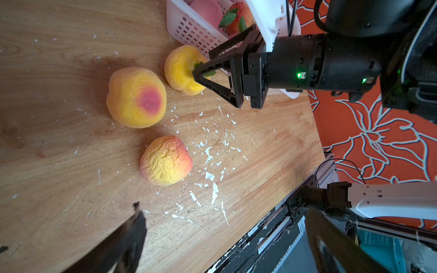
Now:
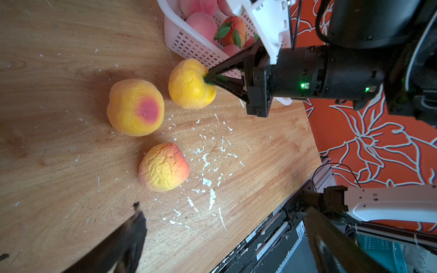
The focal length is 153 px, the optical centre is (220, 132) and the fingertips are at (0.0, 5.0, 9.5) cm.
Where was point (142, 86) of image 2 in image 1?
[143, 75]
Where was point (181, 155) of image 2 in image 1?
[184, 149]
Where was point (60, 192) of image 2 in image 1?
[60, 184]
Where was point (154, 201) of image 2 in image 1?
[156, 194]
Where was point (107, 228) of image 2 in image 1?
[108, 221]
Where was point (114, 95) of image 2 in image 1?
[113, 84]
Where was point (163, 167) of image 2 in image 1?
[165, 161]
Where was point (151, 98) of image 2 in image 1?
[152, 88]
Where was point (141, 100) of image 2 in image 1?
[142, 90]
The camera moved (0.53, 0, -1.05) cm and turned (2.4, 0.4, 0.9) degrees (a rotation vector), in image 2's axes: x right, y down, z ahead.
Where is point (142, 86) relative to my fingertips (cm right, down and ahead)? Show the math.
Match in image 1: (143, 75)
Lens distortion: small
Without the rotation = (143, 75) rotated by (-2.4, -0.4, -0.9) degrees = (142, 83)
Shift in y = 83 - 86 = -3 px, too small to triangulate
Depth by eye: about 21.0 cm
Right of the camera: about -10.7 cm
Down from the camera: about -5.9 cm
Offset = (right, down, depth) - fingertips = (-10.7, -5.9, 21.0) - (0.0, 5.0, 9.5) = (-10.7, -10.9, 11.5) cm
Between the fingers? no
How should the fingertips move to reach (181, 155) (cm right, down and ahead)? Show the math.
Match in image 1: (184, 149)
Lens distortion: small
Without the rotation = (184, 149) rotated by (-2.4, -0.4, -0.9) degrees = (183, 156)
Shift in x = 183 - 181 = 2 px, too small to triangulate
Depth by eye: about 23.7 cm
Right of the camera = (x - centre x) * depth / focal length = (181 - 220) * 23.7 / 153 = -6.0 cm
Down from the camera = (y - centre y) * depth / focal length = (155 - 132) * 23.7 / 153 = 3.6 cm
Offset = (right, down, depth) - fingertips = (-6.0, 3.6, 23.7) - (0.0, 5.0, 9.5) = (-6.0, -1.4, 14.2) cm
Between the fingers? no
